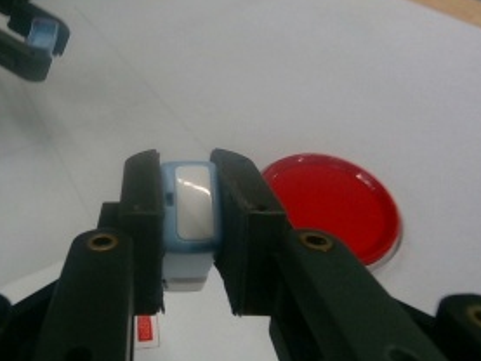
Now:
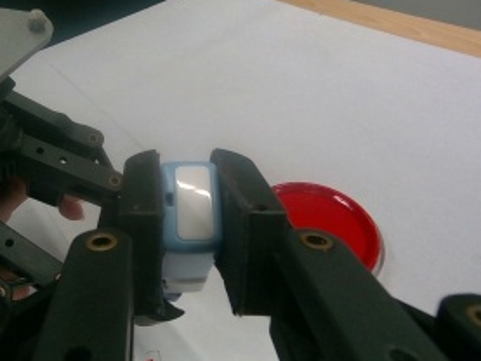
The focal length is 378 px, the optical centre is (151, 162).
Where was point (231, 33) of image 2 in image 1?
out of view
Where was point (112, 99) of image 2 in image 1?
[135, 49]
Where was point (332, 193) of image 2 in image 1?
[356, 170]
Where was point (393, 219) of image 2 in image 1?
[415, 205]
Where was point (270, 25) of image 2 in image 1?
out of view
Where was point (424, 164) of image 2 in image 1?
[457, 153]
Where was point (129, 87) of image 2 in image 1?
[154, 38]
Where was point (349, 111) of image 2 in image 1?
[384, 90]
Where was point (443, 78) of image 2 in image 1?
out of view
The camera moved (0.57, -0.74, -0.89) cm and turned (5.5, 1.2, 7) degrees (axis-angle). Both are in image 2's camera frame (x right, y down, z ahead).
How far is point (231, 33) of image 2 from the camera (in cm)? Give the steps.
Match in image 1: out of view, so can't triangulate
Estimated depth ≈ 44.5 cm
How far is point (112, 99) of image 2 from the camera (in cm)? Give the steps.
Match in image 1: (135, 49)
Lens distortion: small
With the camera's turn undone = (135, 49) rotated by (-5.5, -1.2, -7) degrees = (116, 91)
Shift in y = 91 - 99 = -8 px, too small to triangulate
Estimated depth ≈ 37.8 cm
